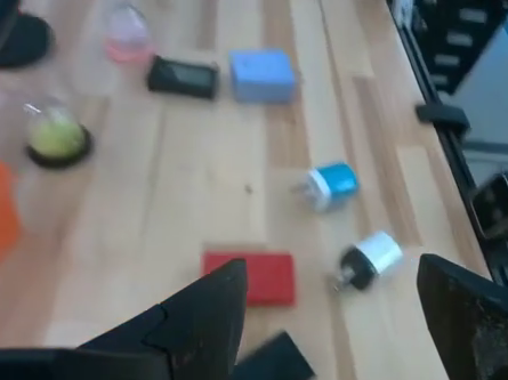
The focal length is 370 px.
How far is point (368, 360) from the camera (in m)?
0.25
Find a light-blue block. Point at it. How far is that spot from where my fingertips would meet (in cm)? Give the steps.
Where the fingertips would meet: at (338, 273), depth ≈ 11.0 cm
Light-blue block: at (261, 72), depth ≈ 34.8 cm
Ahead = object depth − fingertip depth = 34.8 − 11.0 = 23.8 cm
Right of the fingertips ≈ -5.0 cm
Down from the fingertips ≈ -14.8 cm
Straight-line distance = √(ahead² + right² + down²) = √(23.8² + (-5.0)² + (-14.8)²) = 28.5 cm
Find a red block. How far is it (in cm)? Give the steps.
Pixel: (272, 290)
Edges: (248, 252), (248, 305)
Size in the image = 305 − 252 = 53 px
True size ≈ 3.6 cm
Depth = focal length × true size ÷ size in the image = 370 × 3.6 ÷ 53 = 25.1 cm
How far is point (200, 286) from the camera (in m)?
0.08
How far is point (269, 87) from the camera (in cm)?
35.1
